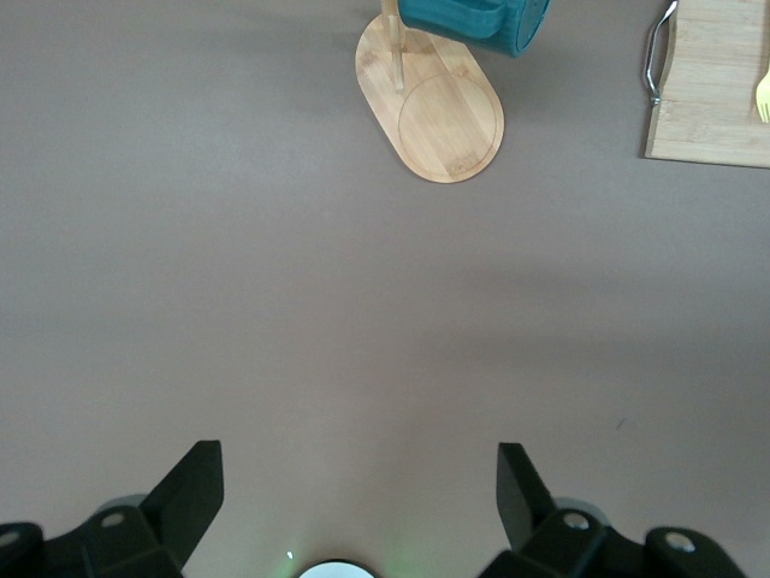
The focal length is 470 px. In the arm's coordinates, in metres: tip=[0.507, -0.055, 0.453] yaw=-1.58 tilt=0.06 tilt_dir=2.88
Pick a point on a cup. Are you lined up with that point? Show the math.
Cup: pixel (474, 24)
Where the gripper would land: (386, 289)
Offset right in the image ≈ 0.069 m
Offset up in the image ≈ 0.219 m
Image right, in the arm's axes = (cos(yaw), sin(yaw)) = (cos(-1.58), sin(-1.58)) = (-0.009, -1.000)
Image up, in the arm's axes = (-sin(yaw), cos(yaw)) = (1.000, -0.009)
Move = offset right × image right + offset up × image up = 0.069 × (-0.009, -1.000) + 0.219 × (1.000, -0.009) = (0.218, -0.071) m
Target = tip + move = (0.507, -0.055) + (0.218, -0.071) = (0.725, -0.126) m
Distance to move = √(0.218² + (-0.071)²) = 0.229 m
Lined up (within 0.02 m)? 0.229 ≥ 0.02, so no
